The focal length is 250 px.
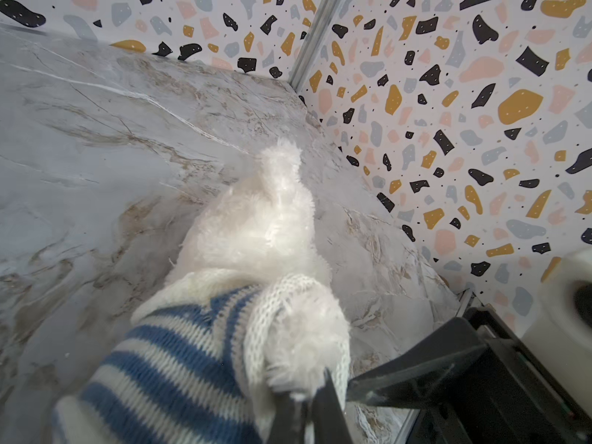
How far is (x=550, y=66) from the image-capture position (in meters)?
0.45

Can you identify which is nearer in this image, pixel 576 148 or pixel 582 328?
pixel 582 328

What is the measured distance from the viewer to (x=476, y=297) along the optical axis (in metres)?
0.58

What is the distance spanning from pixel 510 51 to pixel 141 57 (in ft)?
2.27

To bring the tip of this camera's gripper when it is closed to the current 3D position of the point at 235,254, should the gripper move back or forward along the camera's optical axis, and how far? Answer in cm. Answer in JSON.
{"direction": "forward", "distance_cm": 5.4}

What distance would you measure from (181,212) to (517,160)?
63.7 cm

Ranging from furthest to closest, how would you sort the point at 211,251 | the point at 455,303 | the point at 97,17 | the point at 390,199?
the point at 390,199 → the point at 455,303 → the point at 97,17 → the point at 211,251

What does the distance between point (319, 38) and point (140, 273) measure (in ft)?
2.36

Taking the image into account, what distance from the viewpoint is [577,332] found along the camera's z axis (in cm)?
9.2

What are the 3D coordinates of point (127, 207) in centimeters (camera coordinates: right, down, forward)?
(-19.8, -1.5, 30.5)

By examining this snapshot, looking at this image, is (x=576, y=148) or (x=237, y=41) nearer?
(x=576, y=148)

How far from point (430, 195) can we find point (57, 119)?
2.281 feet

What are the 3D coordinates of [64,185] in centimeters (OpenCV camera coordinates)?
(-25.2, -3.6, 28.6)

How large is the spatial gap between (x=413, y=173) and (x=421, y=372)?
58.4 centimetres

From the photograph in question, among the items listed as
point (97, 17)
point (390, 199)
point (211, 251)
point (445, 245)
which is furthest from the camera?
point (390, 199)

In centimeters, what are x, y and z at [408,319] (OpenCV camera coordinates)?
(20.0, 16.3, 42.5)

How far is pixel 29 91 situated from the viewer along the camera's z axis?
33.3 centimetres

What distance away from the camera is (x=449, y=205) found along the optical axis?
590mm

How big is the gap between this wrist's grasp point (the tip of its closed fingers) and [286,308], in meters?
0.03

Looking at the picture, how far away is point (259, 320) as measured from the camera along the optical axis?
0.08 m

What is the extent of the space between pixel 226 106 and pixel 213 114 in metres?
0.05

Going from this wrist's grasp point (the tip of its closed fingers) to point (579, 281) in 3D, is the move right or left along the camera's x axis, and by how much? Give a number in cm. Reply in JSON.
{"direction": "right", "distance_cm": 10.5}

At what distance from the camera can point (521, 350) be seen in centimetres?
13.2

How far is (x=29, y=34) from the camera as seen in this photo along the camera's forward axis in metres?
0.39

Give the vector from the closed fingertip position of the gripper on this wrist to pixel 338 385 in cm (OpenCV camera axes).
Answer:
(1.1, -0.2, -0.8)

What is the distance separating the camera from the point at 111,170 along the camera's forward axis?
324 millimetres

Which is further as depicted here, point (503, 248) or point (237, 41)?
point (237, 41)
